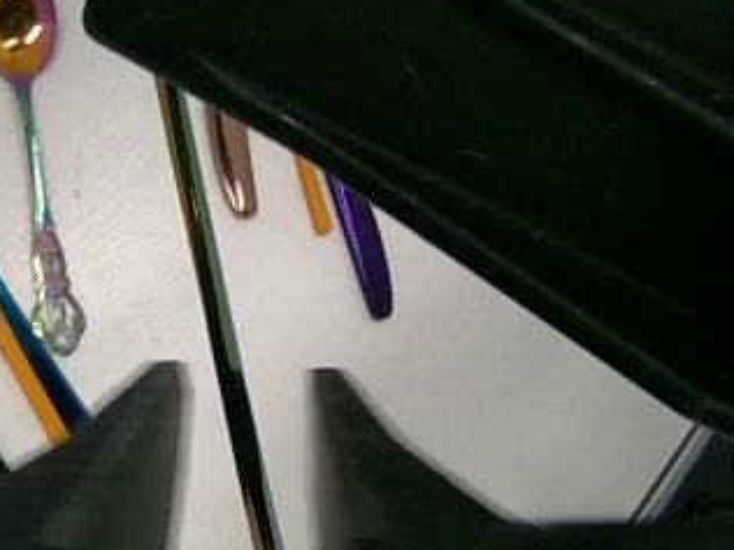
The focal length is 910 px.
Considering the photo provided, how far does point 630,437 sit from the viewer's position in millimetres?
477

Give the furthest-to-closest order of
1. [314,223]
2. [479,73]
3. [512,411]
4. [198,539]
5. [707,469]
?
[707,469] > [512,411] > [314,223] > [198,539] > [479,73]

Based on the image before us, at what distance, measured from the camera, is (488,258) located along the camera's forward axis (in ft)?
0.29

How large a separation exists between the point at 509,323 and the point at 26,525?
1.273 feet

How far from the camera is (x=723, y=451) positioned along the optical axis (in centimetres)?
49.2

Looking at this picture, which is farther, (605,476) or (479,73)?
(605,476)

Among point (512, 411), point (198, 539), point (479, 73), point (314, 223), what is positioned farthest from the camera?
point (512, 411)

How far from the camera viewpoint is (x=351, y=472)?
0.317 ft

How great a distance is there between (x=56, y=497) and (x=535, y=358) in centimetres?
38.8

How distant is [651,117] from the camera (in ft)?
0.28

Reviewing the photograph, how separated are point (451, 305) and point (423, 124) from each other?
1.160ft

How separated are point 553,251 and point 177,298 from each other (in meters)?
0.29

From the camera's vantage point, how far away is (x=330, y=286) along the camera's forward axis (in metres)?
0.41

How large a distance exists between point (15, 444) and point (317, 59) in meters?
0.28

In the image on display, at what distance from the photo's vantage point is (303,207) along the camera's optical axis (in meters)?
0.41

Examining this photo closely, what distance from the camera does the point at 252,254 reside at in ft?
1.28

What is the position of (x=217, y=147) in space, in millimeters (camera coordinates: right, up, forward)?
(-65, 55, 391)

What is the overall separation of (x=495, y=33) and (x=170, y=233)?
0.30 m

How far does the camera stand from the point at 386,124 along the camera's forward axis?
0.290 ft

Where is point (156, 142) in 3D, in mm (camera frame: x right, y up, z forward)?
(-89, 56, 379)

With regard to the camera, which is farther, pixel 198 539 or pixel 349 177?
pixel 198 539

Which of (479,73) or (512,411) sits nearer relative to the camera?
(479,73)

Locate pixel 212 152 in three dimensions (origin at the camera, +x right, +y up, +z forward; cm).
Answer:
(-6.7, 5.3, 39.1)
